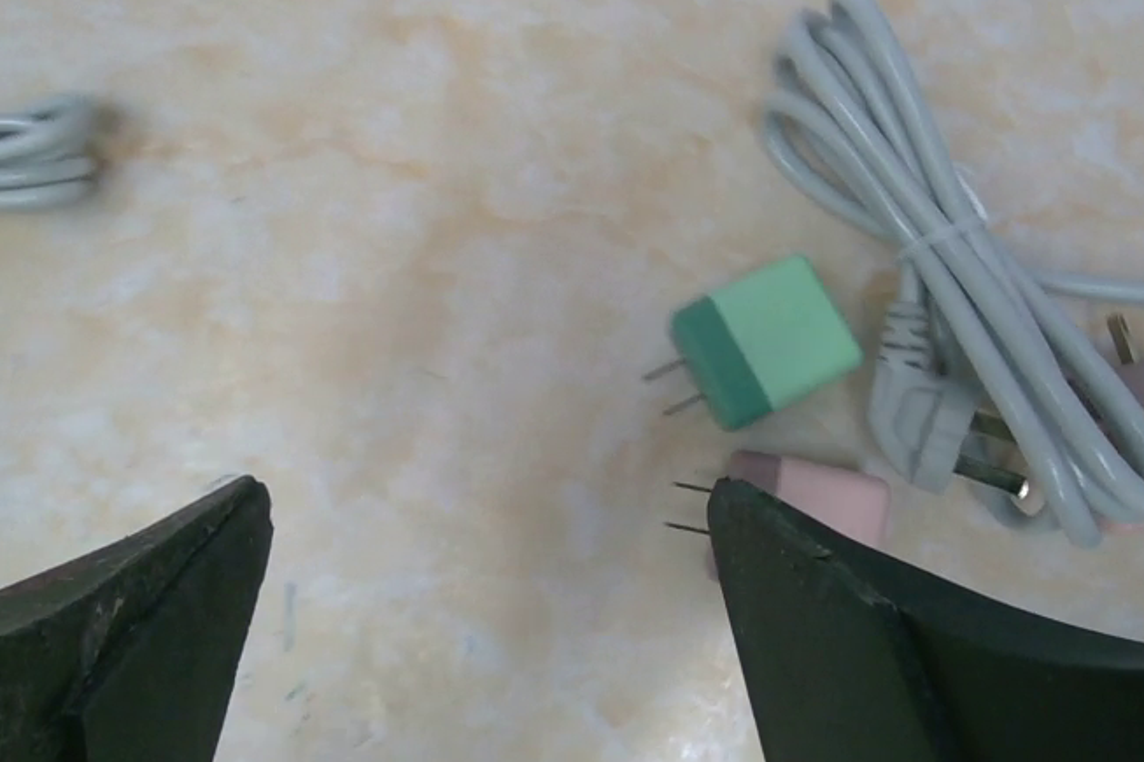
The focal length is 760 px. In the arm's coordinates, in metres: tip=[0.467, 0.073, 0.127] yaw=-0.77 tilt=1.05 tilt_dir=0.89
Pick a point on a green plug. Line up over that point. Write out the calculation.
Green plug: pixel (762, 340)
Where the gripper would land: (552, 504)
Error right in the picture ≈ 0.067 m
Error up in the picture ≈ 0.048 m
Picture right, in the arm's axes = (cos(yaw), sin(yaw)) = (cos(-0.77), sin(-0.77)) = (0.718, -0.696)
Picture up, in the arm's axes = (-sin(yaw), cos(yaw)) = (0.696, 0.718)
Move = error right × picture right + error up × picture up = 0.067 × (0.718, -0.696) + 0.048 × (0.696, 0.718) = (0.082, -0.012) m
New position = tip + move = (0.467, 0.073) + (0.082, -0.012) = (0.549, 0.061) m
Distance to move = √(0.082² + (-0.012)²) = 0.083 m
Lined up to begin with (within 0.02 m)? 0.083 ≥ 0.02, so no
